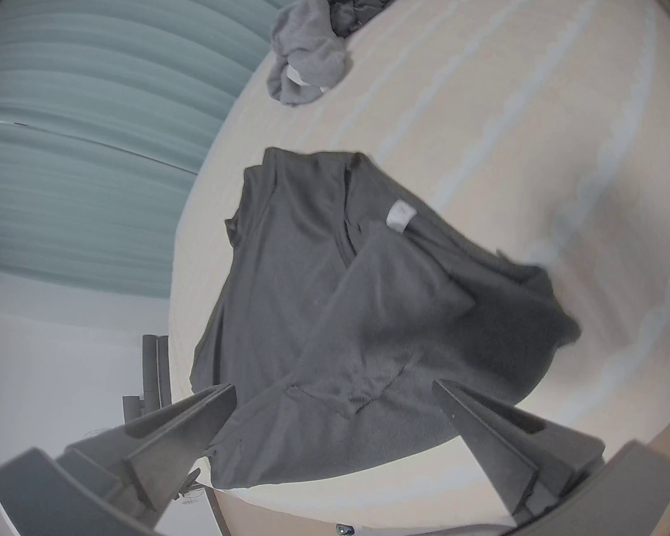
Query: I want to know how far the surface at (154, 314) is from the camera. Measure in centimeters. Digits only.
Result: 188.5
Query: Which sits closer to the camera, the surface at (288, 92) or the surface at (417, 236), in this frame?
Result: surface at (417, 236)
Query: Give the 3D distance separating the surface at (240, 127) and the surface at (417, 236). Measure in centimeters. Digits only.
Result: 72.5
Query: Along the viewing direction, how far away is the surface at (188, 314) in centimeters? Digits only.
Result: 59.4
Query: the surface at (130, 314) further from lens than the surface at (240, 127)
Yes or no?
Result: Yes
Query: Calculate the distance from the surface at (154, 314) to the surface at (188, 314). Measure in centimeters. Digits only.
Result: 200.5
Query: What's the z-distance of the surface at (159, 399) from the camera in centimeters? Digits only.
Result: 142.7
